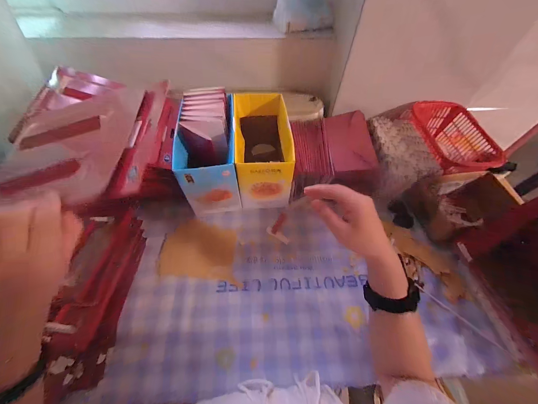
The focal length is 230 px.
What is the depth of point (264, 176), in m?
0.49
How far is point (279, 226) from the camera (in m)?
0.52
